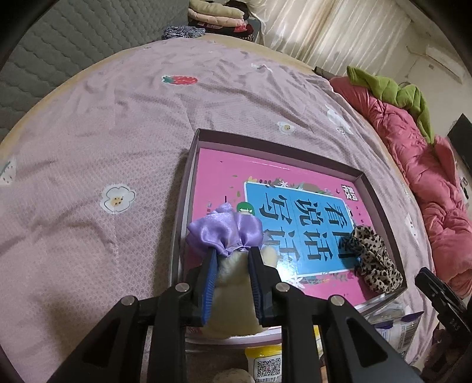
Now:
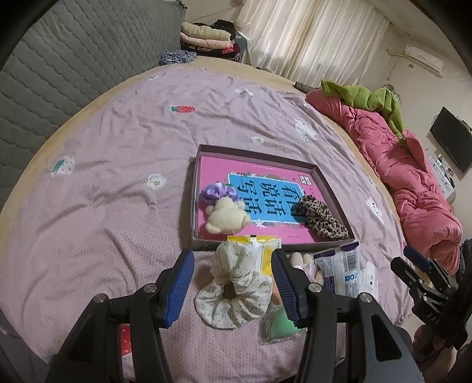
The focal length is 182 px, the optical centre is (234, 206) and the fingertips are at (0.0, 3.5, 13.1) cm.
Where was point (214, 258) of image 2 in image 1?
out of view
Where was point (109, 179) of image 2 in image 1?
[47, 195]
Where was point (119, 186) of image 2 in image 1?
[58, 209]
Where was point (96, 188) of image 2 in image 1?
[32, 211]
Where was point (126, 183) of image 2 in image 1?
[67, 205]
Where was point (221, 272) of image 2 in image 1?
out of view
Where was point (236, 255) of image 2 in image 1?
out of view
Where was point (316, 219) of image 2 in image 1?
[372, 266]
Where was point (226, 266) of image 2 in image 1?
out of view
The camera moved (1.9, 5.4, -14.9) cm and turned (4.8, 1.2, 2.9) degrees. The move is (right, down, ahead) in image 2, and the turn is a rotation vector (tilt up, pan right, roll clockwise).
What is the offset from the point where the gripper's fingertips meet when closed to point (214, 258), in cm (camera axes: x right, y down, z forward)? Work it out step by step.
In image 1: out of view, so can't triangulate
Depth by eye ≈ 20.7 cm
Right of the camera ≈ -2.3 cm
Down from the camera ≈ 6.2 cm
From the fingertips = (right, down, depth) − fingertips = (-2.3, 6.2, 20.7) − (0.0, 3.5, 13.1) = (-2.3, 2.7, 7.6) cm
Would the fingertips close on that exact spot? no
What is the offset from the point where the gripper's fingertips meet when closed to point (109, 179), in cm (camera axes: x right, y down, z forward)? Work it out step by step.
In image 1: (47, 195)
Lens distortion: too large to triangulate
Depth by eye ≈ 26.1 cm
Right of the camera ≈ -21.7 cm
Down from the camera ≈ -4.7 cm
From the fingertips = (right, down, depth) − fingertips = (-21.7, -4.7, 26.1) − (0.0, 3.5, 13.1) = (-21.7, -8.2, 13.0) cm
Would the fingertips close on that exact spot? no
